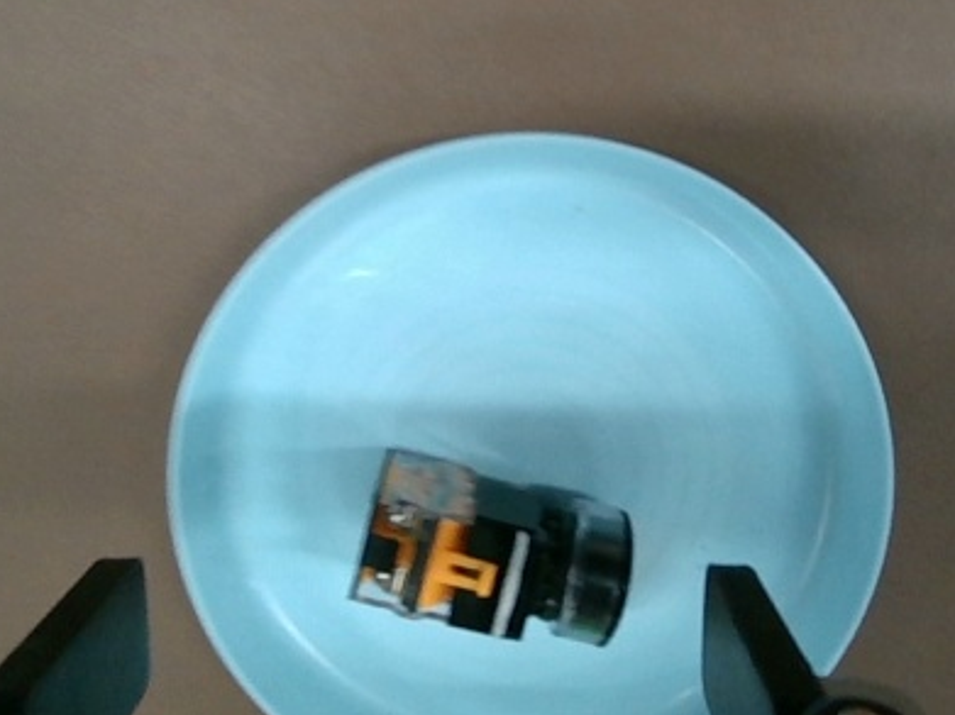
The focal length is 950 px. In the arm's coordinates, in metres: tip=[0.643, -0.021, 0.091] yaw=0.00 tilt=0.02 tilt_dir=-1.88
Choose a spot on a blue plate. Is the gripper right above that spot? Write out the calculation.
Blue plate: at (526, 296)
Where the gripper would land: (448, 447)
Error right in the picture ≈ 0.021 m
Error up in the picture ≈ 0.042 m
Picture right, in the arm's axes = (cos(yaw), sin(yaw)) = (cos(0.00), sin(0.00)) = (1.000, 0.000)
Picture up, in the arm's axes = (-sin(yaw), cos(yaw)) = (0.000, 1.000)
Move = error right × picture right + error up × picture up = 0.021 × (1.000, 0.000) + 0.042 × (0.000, 1.000) = (0.021, 0.042) m
Goal = tip + move = (0.643, -0.021) + (0.021, 0.042) = (0.664, 0.021) m
Length of the move = √(0.021² + 0.042²) = 0.047 m
Lined up (within 0.02 m)? 0.047 ≥ 0.02, so no
